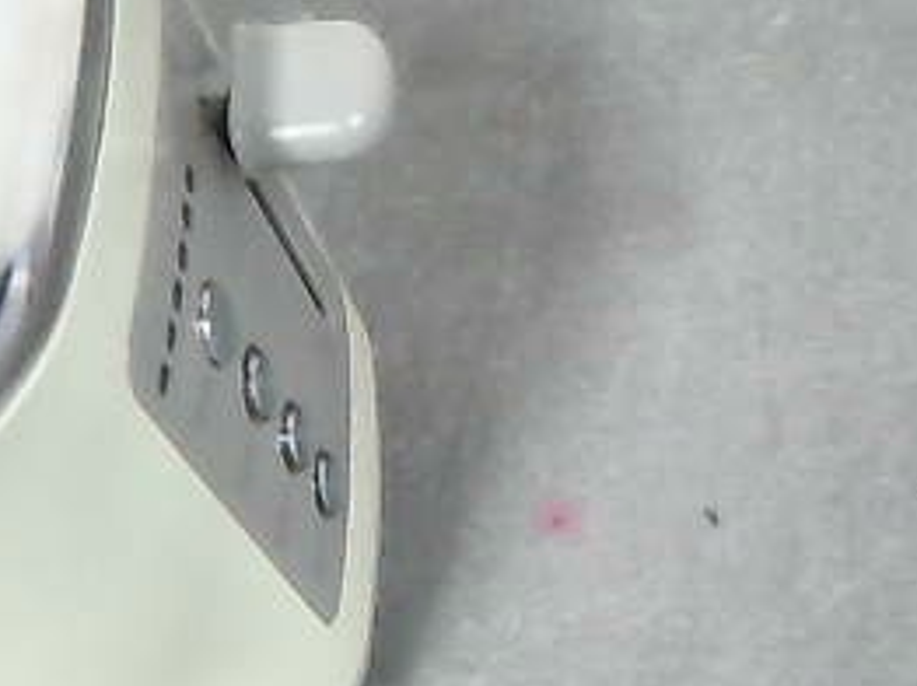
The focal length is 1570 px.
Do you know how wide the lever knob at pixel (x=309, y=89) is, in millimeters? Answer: roughly 29 millimeters
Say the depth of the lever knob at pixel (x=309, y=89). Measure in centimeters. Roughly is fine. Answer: About 28 centimeters.
